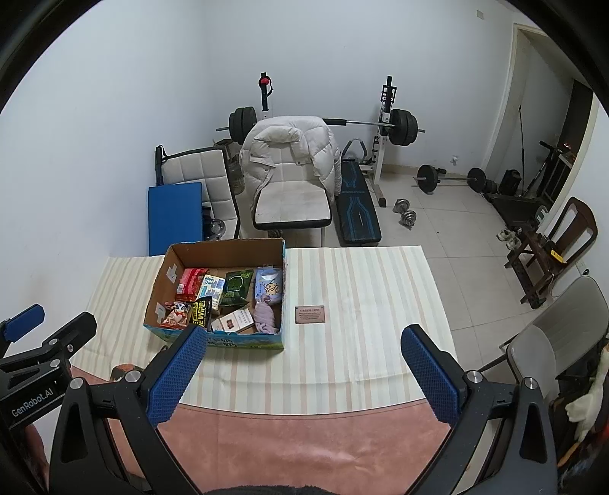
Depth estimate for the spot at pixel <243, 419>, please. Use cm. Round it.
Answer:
41cm
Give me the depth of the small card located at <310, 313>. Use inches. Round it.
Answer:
23in
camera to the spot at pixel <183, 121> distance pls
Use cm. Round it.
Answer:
119cm
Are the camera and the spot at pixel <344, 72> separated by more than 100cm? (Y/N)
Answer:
Y
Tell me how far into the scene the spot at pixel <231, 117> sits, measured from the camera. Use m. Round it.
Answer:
1.49m
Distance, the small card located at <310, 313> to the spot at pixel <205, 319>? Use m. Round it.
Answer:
0.26m
